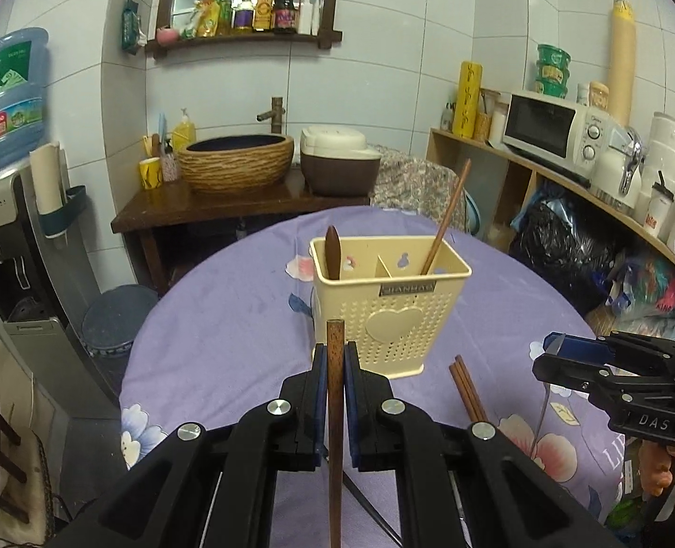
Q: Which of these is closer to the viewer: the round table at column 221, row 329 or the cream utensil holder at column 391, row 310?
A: cream utensil holder
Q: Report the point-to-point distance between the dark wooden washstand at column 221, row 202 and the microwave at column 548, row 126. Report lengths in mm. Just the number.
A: 1096
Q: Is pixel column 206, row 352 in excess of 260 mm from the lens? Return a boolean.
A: True
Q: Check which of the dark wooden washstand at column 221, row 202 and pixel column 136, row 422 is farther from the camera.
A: dark wooden washstand at column 221, row 202
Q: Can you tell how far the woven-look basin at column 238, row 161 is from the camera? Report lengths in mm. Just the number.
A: 708
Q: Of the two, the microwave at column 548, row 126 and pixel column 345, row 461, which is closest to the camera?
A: pixel column 345, row 461
